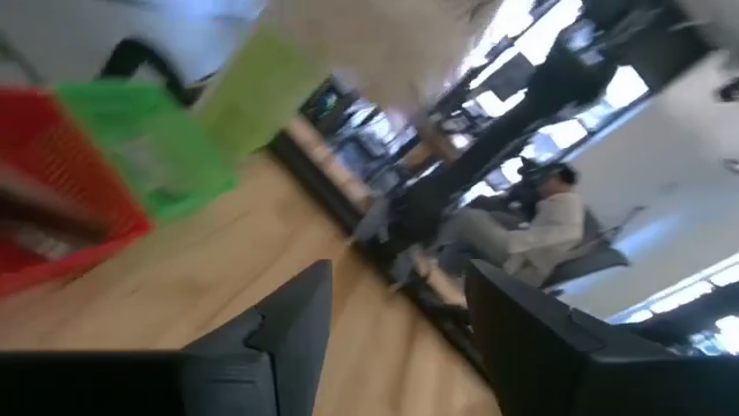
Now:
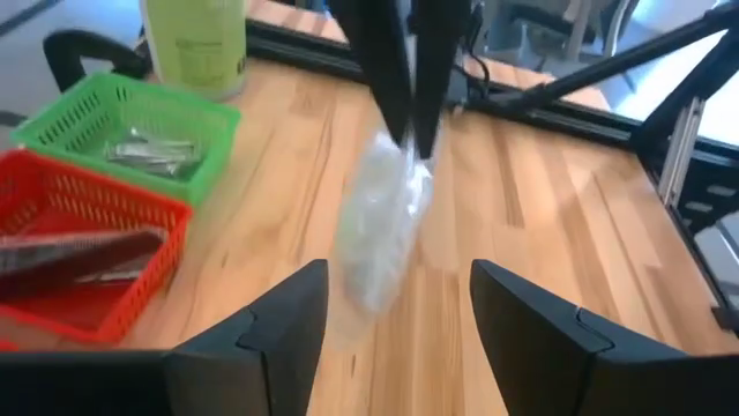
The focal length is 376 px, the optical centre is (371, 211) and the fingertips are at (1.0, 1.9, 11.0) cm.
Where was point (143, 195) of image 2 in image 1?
[118, 192]
